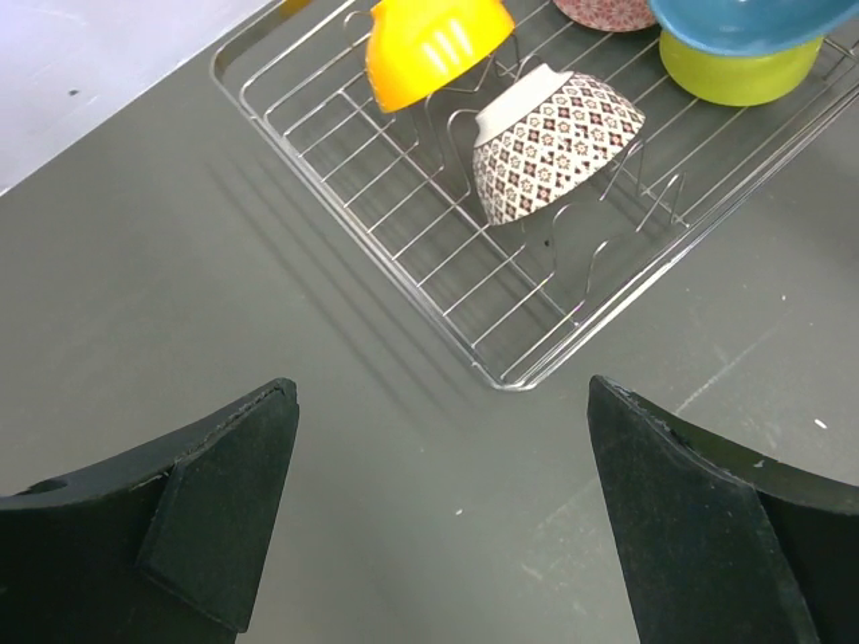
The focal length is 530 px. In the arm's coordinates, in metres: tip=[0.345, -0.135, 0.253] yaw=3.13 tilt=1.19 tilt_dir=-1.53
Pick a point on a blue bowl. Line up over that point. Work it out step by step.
Blue bowl: at (720, 27)
Where the gripper would land: (485, 454)
Gap right in the image: about 0.138 m
Gap up in the image: about 0.208 m
Image right, in the arm's axes = (cos(yaw), sin(yaw)) = (cos(3.13), sin(3.13)) = (-1.000, 0.012)
Image up, in the arm's axes = (-sin(yaw), cos(yaw)) = (-0.012, -1.000)
Move = gap right * image right + gap up * image up = 0.138 * (-1.000, 0.012) + 0.208 * (-0.012, -1.000) = (-0.140, -0.206) m
Goal = tip + move = (0.345, -0.135) + (-0.140, -0.206) = (0.205, -0.341) m
Length of the move = sqrt((-0.140)^2 + (-0.206)^2) = 0.249 m
Lined up before moving (within 0.02 m)? 0.249 >= 0.02, so no
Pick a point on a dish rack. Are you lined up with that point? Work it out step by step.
Dish rack: at (517, 294)
Where the gripper would land: (485, 454)
Gap right in the image: about 0.028 m
Gap up in the image: about 0.117 m
Image right, in the arm's axes = (cos(yaw), sin(yaw)) = (cos(3.13), sin(3.13)) = (-1.000, 0.012)
Image up, in the arm's axes = (-sin(yaw), cos(yaw)) = (-0.012, -1.000)
Move = gap right * image right + gap up * image up = 0.028 * (-1.000, 0.012) + 0.117 * (-0.012, -1.000) = (-0.029, -0.117) m
Goal = tip + move = (0.345, -0.135) + (-0.029, -0.117) = (0.316, -0.252) m
Length of the move = sqrt((-0.029)^2 + (-0.117)^2) = 0.121 m
Lined up (within 0.02 m)? 0.121 >= 0.02, so no
